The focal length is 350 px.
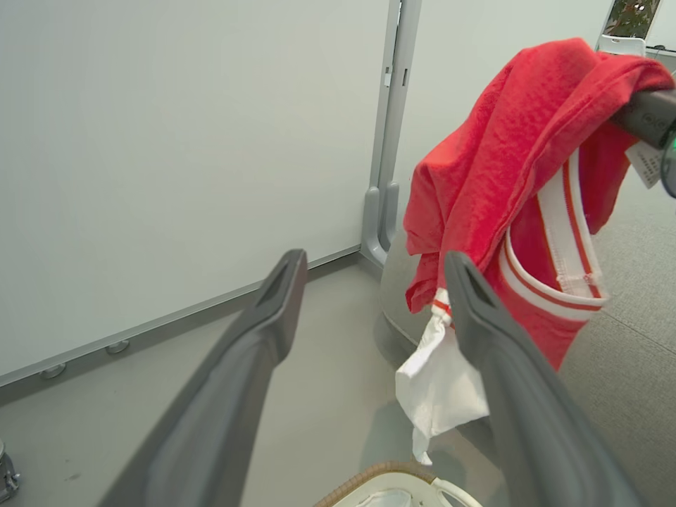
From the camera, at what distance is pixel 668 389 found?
1.036ft

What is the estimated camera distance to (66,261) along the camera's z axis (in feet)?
1.693

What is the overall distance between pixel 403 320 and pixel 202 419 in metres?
0.552

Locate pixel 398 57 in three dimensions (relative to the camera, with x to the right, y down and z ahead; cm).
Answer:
(12.6, -41.0, 68.9)

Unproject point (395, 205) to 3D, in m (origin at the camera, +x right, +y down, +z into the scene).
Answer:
(0.152, -0.127, 0.884)

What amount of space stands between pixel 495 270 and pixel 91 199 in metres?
0.537

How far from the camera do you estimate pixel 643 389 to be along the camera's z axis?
0.329 metres

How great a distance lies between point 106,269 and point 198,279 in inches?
5.97

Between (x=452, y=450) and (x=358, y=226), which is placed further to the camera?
(x=358, y=226)

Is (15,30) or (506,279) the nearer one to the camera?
(506,279)

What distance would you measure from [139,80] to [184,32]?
8.8 centimetres

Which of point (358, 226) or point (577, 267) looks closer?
point (577, 267)

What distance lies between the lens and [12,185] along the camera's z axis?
0.434 m

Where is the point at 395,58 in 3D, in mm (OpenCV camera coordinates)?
(120, -409, 691)

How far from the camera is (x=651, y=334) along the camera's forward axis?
335 millimetres

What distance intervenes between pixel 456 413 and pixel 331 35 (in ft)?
1.981

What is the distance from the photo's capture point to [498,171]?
186 mm

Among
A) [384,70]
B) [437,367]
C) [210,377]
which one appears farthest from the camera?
[384,70]

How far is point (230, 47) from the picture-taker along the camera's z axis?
49.7cm

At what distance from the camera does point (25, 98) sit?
15.68 inches

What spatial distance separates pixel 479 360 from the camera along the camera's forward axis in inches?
3.15

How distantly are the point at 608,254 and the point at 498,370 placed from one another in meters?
0.462

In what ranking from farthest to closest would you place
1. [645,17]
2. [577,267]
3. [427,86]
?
[645,17] → [427,86] → [577,267]
